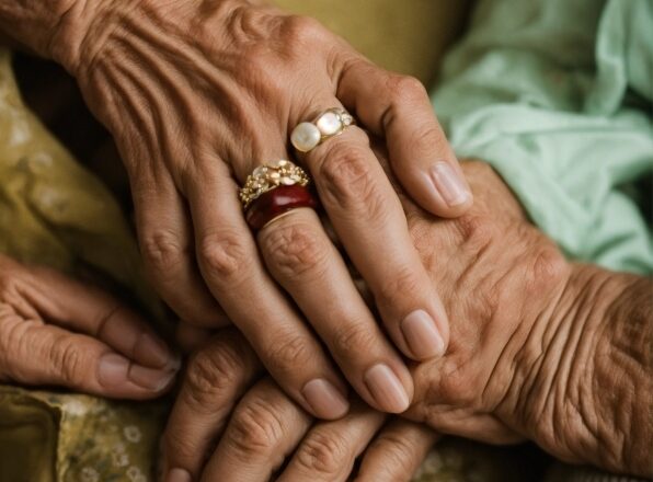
lens-to-pearl ring at (320, 129) distance:
40.2 cm
Euclidean distance the gold ring at (272, 180) to the pearl ring at (320, 129):
2.2 cm
distance pixel (136, 380) to the jewelry on finger at (278, 205):
8.1 cm
distance camera to the gold ring at (272, 180):
39.8 cm
sensor-to-pixel (323, 77) distance:
41.7 cm
viewer distance to pixel (21, 159):
44.5 cm
